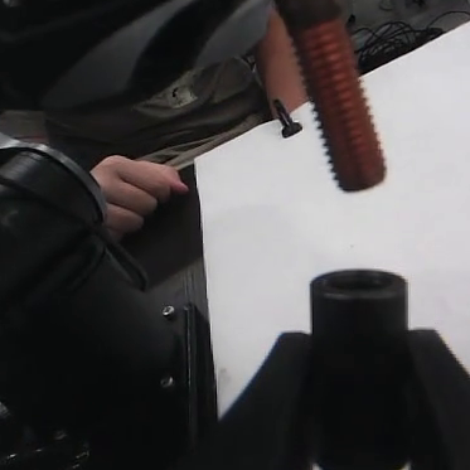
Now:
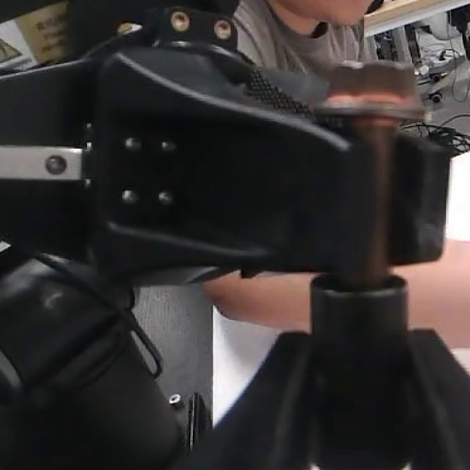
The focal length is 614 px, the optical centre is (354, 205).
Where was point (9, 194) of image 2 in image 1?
out of view
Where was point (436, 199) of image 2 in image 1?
moved
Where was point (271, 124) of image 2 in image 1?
moved
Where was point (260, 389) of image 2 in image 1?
on the gripper
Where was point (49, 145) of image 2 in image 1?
out of view
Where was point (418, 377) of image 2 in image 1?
on the gripper
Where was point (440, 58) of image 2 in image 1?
out of view
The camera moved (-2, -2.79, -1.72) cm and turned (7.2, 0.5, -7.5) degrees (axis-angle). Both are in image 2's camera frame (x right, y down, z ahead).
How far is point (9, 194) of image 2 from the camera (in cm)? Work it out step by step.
Same point in image 1: out of view, so can't triangulate
Estimated depth ≈ 14.6 cm
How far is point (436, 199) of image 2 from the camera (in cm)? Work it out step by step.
Same point in image 1: it moved, so can't triangulate
Estimated depth ≈ 11.0 cm
